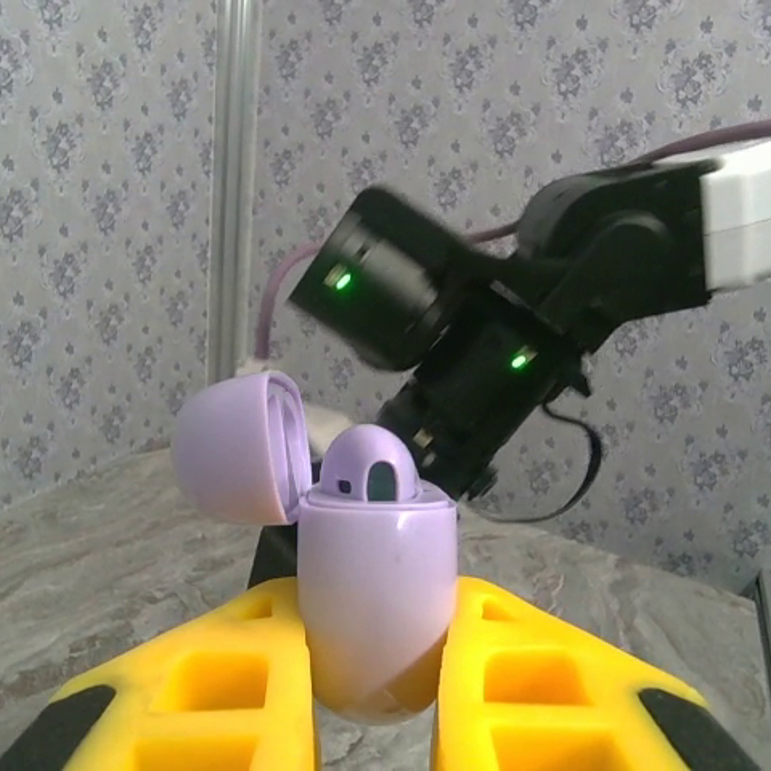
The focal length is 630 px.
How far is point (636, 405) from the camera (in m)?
0.71
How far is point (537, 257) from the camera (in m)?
0.26
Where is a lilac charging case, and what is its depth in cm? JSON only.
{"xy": [376, 553], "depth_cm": 7.2}
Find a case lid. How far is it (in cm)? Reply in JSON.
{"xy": [240, 450], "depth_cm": 7.9}
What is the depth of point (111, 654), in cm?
48.3
